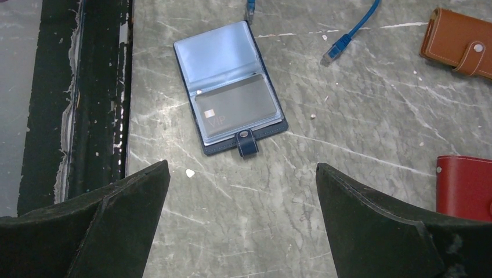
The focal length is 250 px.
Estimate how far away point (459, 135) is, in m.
0.30
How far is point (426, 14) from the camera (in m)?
0.34
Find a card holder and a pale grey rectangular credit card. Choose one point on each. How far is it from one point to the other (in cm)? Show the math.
Card holder: at (456, 44), depth ~ 30.4 cm
Pale grey rectangular credit card: at (236, 105), depth ~ 29.6 cm
Difference in the image plane ~ 27.9 cm
Depth difference = 30.4 - 29.6 = 0.8 cm
Distance = sqrt(difference in the image plane**2 + depth difference**2) = sqrt(27.9**2 + 0.8**2) = 27.9 cm
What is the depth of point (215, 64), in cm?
31.0
